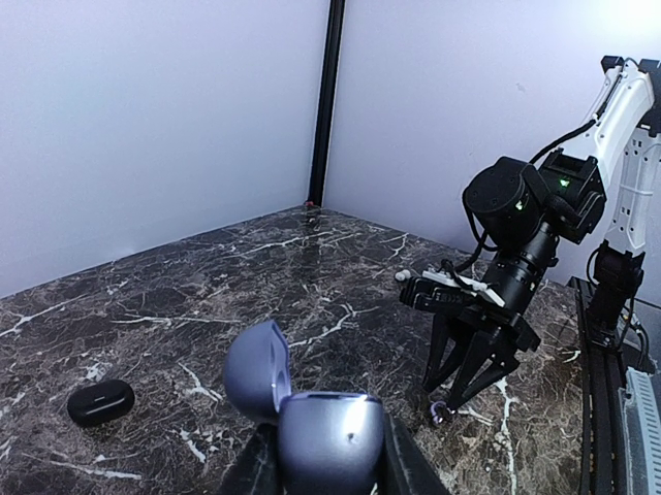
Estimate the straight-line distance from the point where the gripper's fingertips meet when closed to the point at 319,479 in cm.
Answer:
2.5

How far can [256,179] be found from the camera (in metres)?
0.827

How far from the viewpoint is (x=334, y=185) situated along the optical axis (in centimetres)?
101.0

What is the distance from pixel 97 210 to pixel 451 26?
850 mm

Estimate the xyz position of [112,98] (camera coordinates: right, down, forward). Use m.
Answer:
(-0.345, -0.248, 0.476)

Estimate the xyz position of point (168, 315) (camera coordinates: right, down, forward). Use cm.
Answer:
(-19.6, 8.4, 42.0)

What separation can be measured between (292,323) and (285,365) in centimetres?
35.7

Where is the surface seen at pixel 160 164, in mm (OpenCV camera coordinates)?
(-300, -157, 599)

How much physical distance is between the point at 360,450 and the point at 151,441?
26.1 centimetres

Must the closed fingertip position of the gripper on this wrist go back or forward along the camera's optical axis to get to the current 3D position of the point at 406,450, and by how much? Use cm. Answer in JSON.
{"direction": "back", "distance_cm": 2.4}

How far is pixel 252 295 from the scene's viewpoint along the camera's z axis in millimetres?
493

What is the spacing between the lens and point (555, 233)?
0.300 metres

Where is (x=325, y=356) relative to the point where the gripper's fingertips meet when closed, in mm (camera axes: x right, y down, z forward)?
(2, 67, 295)

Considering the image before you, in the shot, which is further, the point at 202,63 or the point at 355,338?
the point at 202,63

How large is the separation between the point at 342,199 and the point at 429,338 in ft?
2.065

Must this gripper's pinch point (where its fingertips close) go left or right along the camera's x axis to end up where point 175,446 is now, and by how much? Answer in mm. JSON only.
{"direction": "left", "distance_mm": 125}

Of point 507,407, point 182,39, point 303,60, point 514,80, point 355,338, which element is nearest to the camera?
point 507,407

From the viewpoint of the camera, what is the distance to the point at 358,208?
98.0 centimetres

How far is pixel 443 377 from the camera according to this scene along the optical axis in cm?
33.0

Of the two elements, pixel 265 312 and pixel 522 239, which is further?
pixel 265 312

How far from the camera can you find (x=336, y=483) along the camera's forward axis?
0.222 ft

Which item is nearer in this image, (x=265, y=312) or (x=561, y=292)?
(x=265, y=312)

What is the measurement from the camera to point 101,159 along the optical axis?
0.498 metres

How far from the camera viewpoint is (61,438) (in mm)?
219

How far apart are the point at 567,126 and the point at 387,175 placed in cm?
47.1

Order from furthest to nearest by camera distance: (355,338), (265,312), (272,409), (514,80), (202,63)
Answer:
1. (514,80)
2. (202,63)
3. (265,312)
4. (355,338)
5. (272,409)

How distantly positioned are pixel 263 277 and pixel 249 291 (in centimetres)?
4.8
